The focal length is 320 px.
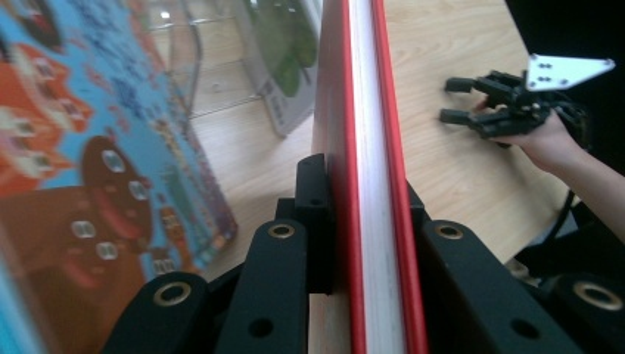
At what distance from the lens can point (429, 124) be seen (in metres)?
0.472

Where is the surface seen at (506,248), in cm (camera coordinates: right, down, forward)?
(29.7, 11.0, 48.7)

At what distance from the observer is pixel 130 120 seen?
160 millimetres

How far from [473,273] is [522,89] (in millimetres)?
450

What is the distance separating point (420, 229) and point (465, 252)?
0.044 ft

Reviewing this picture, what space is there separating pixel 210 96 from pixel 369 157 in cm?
29.8

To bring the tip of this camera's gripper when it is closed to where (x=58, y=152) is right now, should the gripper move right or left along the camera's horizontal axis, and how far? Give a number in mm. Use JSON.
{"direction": "left", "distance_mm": 87}

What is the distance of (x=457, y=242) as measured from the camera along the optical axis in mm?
72

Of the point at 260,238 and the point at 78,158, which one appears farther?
the point at 78,158

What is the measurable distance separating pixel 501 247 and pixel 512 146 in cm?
18.0

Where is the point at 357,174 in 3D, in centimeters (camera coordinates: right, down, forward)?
(1.1, -0.1, 7.6)

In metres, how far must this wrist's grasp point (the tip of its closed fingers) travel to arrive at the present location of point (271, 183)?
0.240

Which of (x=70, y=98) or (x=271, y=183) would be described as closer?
(x=70, y=98)

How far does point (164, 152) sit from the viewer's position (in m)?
0.194

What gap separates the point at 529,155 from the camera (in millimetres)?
464

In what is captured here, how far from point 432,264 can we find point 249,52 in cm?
32.0

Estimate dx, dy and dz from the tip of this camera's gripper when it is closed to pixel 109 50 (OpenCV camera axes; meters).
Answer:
(-0.120, -0.076, 0.059)

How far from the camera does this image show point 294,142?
369 mm

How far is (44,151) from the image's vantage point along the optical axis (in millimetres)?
91

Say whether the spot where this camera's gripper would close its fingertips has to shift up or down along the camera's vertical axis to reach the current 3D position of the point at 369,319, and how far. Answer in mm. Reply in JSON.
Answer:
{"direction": "down", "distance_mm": 20}

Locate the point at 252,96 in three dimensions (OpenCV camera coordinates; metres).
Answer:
(-0.067, -0.090, 0.359)

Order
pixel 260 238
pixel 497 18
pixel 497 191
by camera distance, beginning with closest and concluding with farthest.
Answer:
pixel 260 238
pixel 497 191
pixel 497 18

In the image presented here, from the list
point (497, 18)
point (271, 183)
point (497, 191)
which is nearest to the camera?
point (271, 183)

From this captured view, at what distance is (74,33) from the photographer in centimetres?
13.8

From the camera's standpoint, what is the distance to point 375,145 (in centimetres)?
7.9

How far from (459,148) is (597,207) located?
201 millimetres

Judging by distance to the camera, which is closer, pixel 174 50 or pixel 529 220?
pixel 174 50
